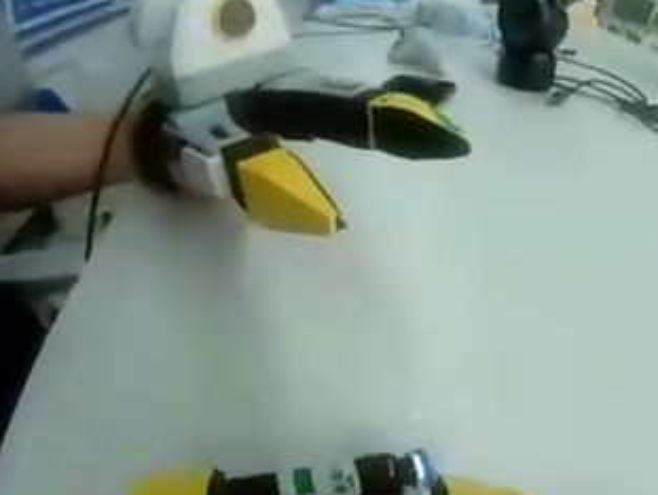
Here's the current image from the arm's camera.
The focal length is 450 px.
Input: In this image, is the white table located at <595, 292> over 20 inches away from the camera?
Output: no
Input: Which is the far one, point <339, 206> or point <388, 45>?
Output: Point <388, 45> is more distant.
Input: How far are point <288, 242> and the white table located at <595, 292> from each other?
Output: ~7.2 inches
Input: Which is farther out, point <293, 464> or point <356, 292>?
Output: That would be point <356, 292>.
Input: How much farther from the camera is point <597, 142> than point <87, 415>?
Output: It's 9.0 inches deeper.
Input: If you stretched a string from point <388, 45> straight to point <597, 142>, how long would it be?
Output: Close to 17.3 inches.
Input: what is distance of point <288, 242> to the camera
Output: 10.5 inches.
